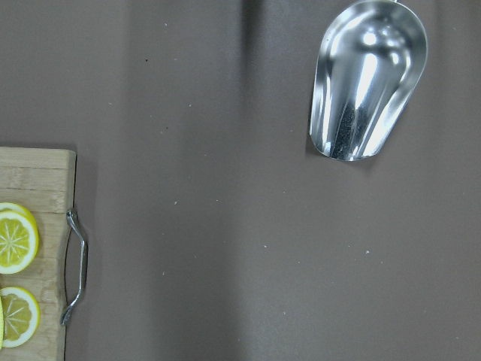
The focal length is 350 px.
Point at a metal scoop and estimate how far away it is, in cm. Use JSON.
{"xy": [373, 52], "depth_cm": 33.3}
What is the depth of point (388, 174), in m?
0.354
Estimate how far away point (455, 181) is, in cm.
35.1
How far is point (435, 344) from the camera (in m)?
0.344
